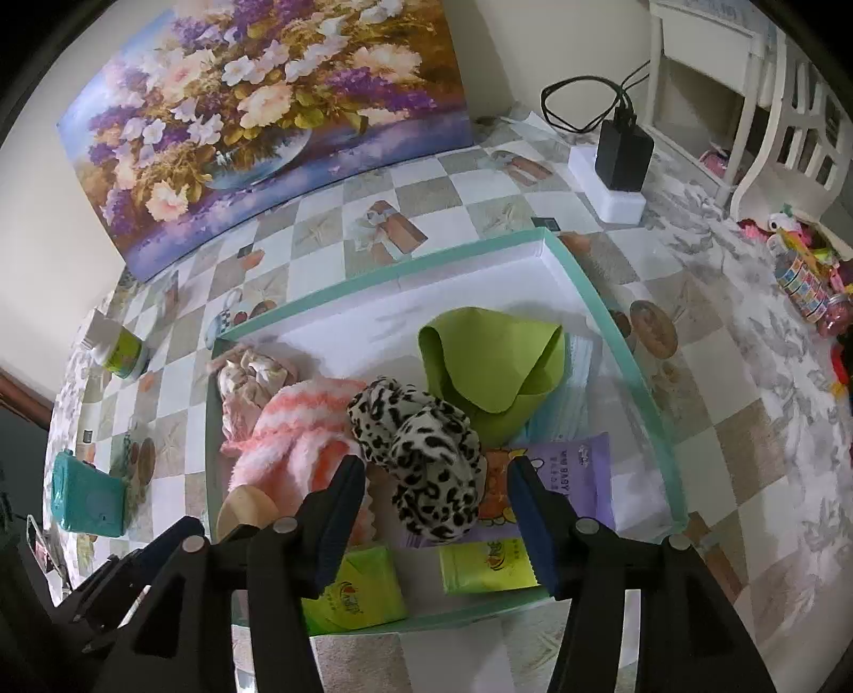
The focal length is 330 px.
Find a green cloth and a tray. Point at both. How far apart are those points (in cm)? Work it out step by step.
Green cloth: at (493, 364), depth: about 16.8 cm
Tray: at (356, 328), depth: about 24.7 cm
Difference across the image: about 9.5 cm
Depth difference = 24.7 - 16.8 = 7.9 cm
Straight-line distance = sqrt(difference across the image^2 + depth difference^2) = sqrt(9.5^2 + 7.9^2) = 12.4 cm
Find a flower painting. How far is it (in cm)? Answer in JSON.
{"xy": [294, 116], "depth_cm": 28.3}
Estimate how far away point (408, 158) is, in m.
0.358
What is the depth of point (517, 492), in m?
0.103
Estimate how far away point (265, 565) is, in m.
0.058
